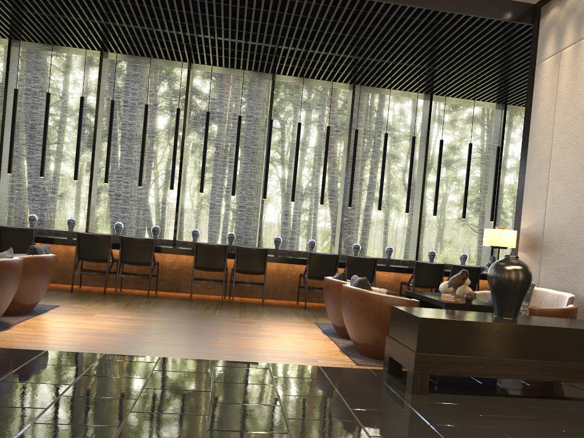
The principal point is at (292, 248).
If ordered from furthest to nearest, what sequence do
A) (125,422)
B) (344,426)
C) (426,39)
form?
(426,39)
(344,426)
(125,422)

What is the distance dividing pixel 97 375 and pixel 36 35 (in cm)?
738

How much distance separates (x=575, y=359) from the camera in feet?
11.6

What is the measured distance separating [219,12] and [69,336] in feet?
17.3

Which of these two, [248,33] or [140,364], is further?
[248,33]

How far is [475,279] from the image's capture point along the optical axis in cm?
765

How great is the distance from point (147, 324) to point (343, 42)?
17.1ft

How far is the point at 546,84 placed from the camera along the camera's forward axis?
5.99m

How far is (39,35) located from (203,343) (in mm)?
6669

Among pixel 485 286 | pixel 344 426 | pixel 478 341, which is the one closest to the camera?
pixel 344 426

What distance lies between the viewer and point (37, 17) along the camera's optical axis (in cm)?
757

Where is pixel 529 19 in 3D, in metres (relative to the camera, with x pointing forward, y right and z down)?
(6.32, 2.97, -2.87)

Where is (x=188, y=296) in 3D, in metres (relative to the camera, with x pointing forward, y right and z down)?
(7.48, -1.53, 0.71)

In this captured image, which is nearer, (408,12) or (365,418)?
(365,418)

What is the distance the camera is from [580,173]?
5.26m

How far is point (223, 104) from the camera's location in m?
9.08

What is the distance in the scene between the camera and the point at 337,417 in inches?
109

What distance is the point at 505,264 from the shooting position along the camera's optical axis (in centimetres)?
369

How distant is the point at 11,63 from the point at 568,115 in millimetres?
8564

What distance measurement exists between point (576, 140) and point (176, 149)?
17.7 ft

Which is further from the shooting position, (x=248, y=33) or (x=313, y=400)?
(x=248, y=33)

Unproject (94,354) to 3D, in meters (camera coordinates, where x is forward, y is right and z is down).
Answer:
(3.66, -1.43, 0.77)

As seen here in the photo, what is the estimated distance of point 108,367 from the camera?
3361 mm
